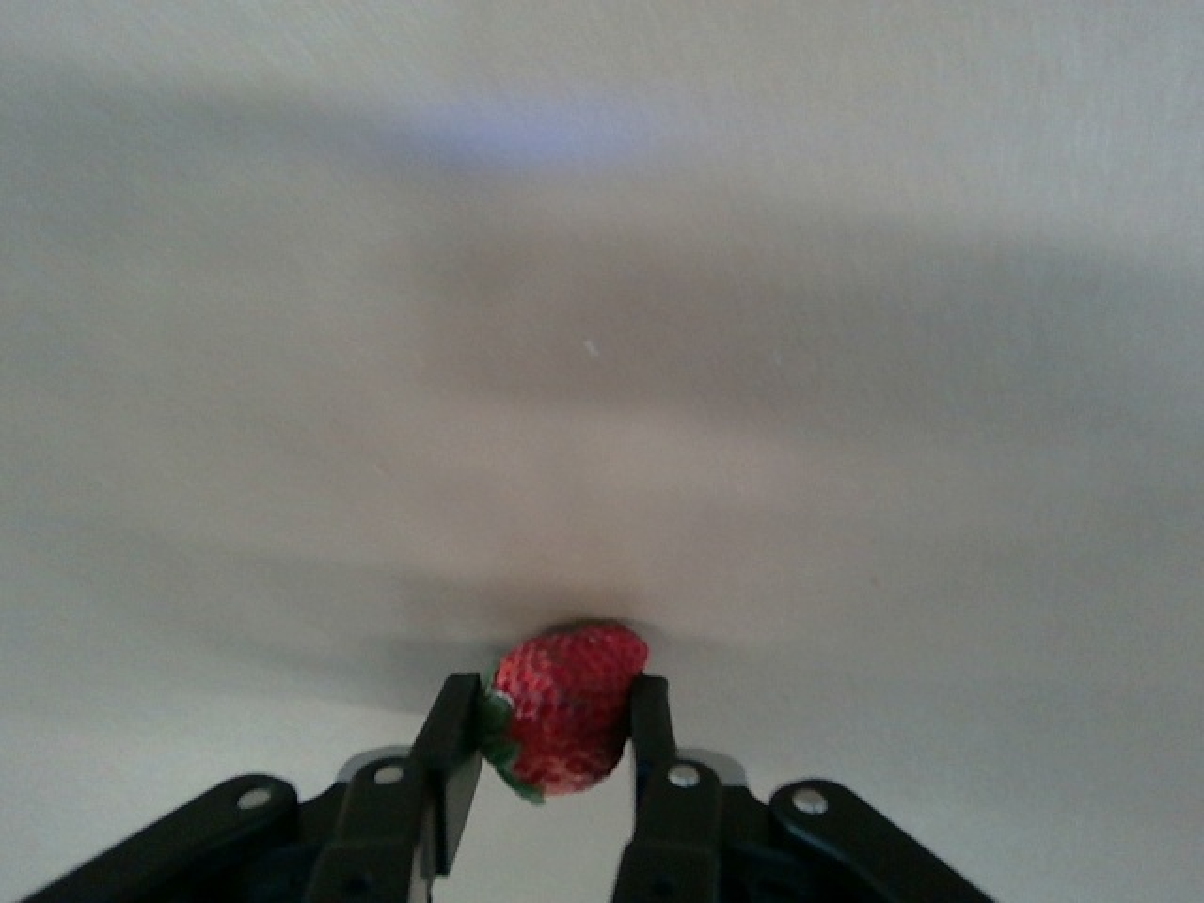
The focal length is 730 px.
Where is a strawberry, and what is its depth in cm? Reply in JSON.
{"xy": [554, 706], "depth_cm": 14.3}
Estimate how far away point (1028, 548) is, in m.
0.15
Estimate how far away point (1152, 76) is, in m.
0.12
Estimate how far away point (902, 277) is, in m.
0.13
